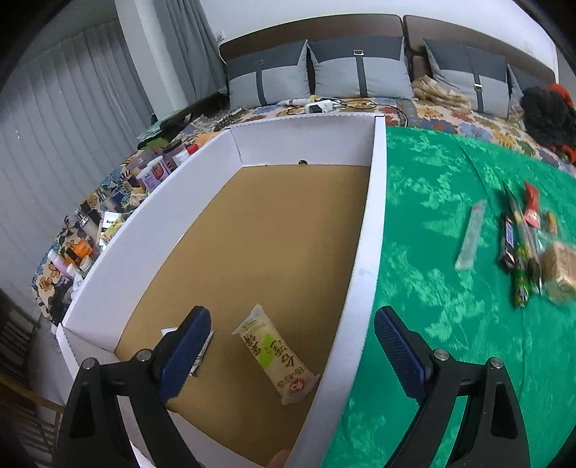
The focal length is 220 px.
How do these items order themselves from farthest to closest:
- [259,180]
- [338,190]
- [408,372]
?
[259,180]
[338,190]
[408,372]

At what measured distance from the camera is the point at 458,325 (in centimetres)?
17.1

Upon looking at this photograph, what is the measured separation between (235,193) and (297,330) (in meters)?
0.28

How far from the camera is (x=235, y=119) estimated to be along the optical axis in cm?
108.1

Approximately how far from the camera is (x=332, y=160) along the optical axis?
385 mm

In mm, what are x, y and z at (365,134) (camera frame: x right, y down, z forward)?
(126, -192, 327)

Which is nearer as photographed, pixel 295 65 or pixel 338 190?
pixel 338 190

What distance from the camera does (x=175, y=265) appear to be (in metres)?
0.30

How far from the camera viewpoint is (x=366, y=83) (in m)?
0.88

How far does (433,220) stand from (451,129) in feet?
2.22

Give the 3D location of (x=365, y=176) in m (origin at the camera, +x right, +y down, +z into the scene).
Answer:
(0.126, -0.120, 0.350)

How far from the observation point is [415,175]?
1.100 ft

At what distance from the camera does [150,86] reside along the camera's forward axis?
1.09 m

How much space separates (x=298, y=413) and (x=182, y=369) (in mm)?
135

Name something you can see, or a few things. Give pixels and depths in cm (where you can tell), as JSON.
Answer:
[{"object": "green stick pack", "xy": [521, 260]}, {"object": "small silver-white packet", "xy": [201, 347]}, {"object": "dark chocolate bar", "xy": [508, 239]}, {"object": "cluttered side table", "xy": [45, 280]}, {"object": "pale yellow snack packet", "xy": [275, 354], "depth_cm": 19.7}, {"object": "clear long sleeve", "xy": [471, 234]}]

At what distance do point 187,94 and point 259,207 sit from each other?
5.116 feet

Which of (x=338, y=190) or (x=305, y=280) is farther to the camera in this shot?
(x=338, y=190)

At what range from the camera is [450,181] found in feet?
1.01
